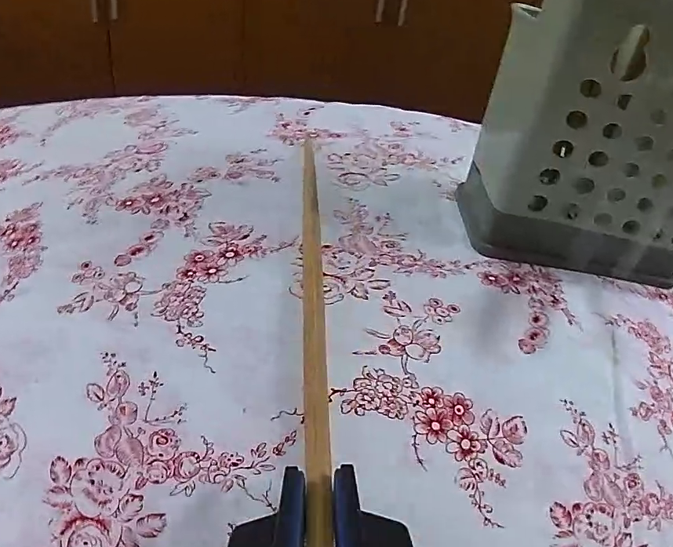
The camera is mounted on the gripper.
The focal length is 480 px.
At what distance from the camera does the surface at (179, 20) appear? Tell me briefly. Depth: 113.5 centimetres.
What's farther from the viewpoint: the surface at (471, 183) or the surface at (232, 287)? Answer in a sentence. The surface at (471, 183) is farther.
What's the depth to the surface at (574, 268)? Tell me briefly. About 21.7 centimetres from the camera.
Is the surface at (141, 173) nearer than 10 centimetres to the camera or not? no
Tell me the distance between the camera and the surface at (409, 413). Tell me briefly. 14.5 centimetres.
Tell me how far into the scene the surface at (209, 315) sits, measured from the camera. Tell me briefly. Maybe 16.4 centimetres.
